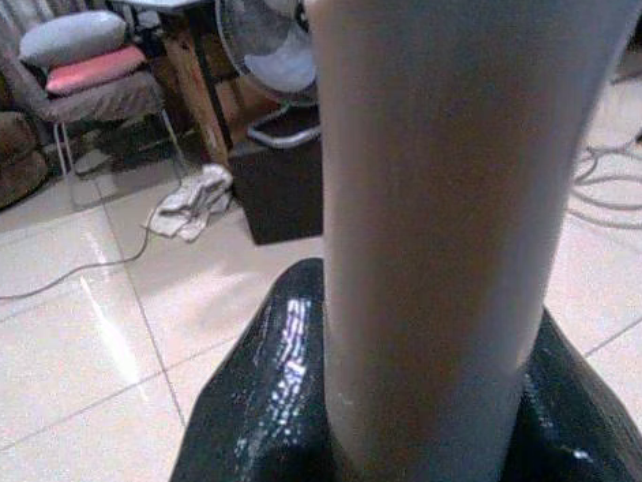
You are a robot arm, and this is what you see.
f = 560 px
the point at (291, 279) range from camera ... 2.9 inches.
estimated depth of the point at (295, 295) ... 2.7 inches.
nearer the camera, the point at (171, 340) or the point at (263, 359) ... The point at (263, 359).
nearer item, the point at (162, 381) vs the point at (470, 469) ... The point at (470, 469).
